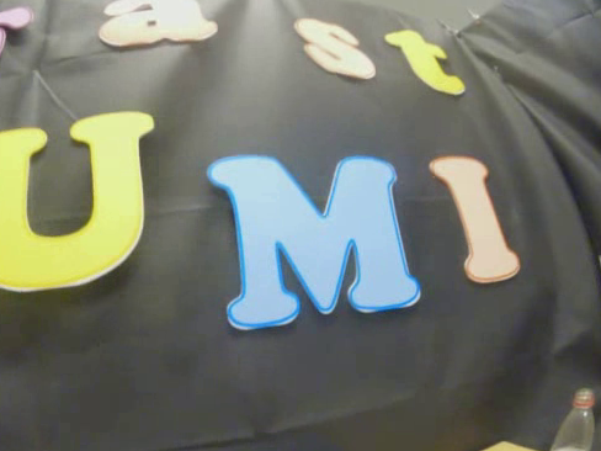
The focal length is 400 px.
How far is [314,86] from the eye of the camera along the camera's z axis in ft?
2.769

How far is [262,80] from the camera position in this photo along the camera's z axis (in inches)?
31.52

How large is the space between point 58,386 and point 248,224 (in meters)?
0.403

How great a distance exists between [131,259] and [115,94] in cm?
39.1

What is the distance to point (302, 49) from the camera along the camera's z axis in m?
0.908

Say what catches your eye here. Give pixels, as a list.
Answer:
- red cap (585, 398)

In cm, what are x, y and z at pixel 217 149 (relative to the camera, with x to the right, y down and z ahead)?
(-13.7, -15.3, 67.6)

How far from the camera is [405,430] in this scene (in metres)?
0.599

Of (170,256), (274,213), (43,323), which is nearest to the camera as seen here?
(43,323)

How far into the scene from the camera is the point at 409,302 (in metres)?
0.692

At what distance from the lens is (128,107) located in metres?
0.662

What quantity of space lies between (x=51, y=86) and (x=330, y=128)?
22.13 inches

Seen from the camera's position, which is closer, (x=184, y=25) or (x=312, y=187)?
(x=312, y=187)

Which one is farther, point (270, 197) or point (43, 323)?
point (270, 197)

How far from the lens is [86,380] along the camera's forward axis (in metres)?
0.441

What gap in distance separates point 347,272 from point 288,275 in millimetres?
112

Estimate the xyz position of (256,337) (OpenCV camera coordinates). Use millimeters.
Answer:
(-61, 187, 563)

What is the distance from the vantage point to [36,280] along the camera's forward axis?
0.452 metres
